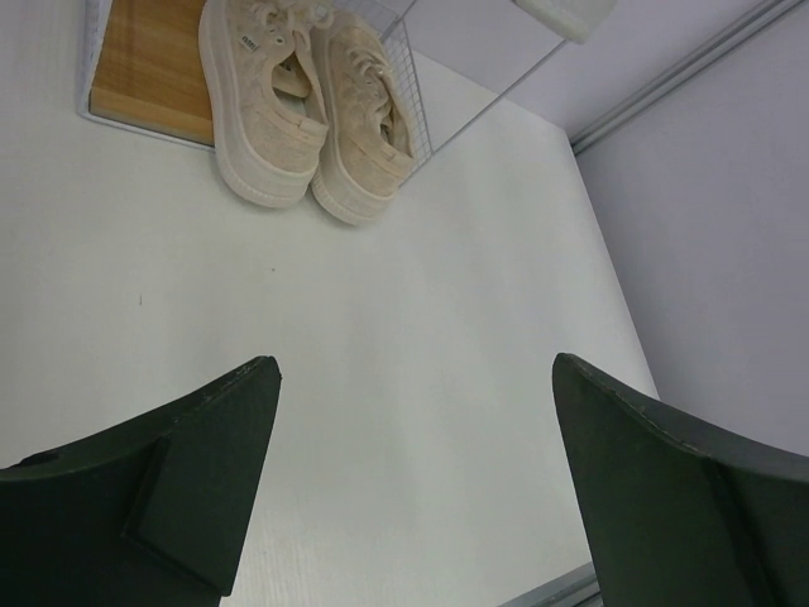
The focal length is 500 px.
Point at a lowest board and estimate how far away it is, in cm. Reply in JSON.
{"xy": [153, 62], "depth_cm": 41.3}
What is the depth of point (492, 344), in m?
0.573
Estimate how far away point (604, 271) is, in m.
0.835
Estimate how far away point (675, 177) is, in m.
0.854
